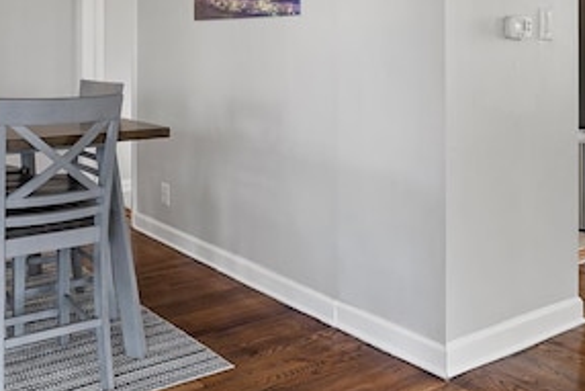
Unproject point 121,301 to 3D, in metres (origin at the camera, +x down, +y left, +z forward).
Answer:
(0.40, 0.65, 2.79)

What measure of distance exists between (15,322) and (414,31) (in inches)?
68.0

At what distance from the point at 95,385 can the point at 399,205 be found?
1.28 metres

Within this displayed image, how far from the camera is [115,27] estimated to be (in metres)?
5.35

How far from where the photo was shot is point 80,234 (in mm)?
2458

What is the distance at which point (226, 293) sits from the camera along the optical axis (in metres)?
3.58

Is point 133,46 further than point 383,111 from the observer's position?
Yes

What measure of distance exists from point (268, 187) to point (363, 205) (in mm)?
635

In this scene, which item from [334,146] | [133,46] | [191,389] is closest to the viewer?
[191,389]

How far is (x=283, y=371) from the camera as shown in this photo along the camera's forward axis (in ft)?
9.11

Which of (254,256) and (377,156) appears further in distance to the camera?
(254,256)

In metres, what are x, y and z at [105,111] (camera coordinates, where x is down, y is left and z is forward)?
(-0.28, 0.62, 2.38)

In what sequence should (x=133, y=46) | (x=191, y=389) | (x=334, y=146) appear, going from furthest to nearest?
(x=133, y=46) > (x=334, y=146) > (x=191, y=389)

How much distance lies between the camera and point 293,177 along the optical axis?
133 inches

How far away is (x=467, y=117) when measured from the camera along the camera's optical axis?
8.96 feet

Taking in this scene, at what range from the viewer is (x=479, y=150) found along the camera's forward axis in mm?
2802

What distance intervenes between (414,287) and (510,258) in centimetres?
42

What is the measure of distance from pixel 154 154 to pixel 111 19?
1474 mm

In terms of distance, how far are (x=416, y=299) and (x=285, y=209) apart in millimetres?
821

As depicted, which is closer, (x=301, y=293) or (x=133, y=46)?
(x=301, y=293)

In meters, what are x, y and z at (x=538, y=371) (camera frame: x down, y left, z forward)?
(0.62, -0.88, 2.89)

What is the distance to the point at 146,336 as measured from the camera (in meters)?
3.01

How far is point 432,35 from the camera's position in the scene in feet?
8.68
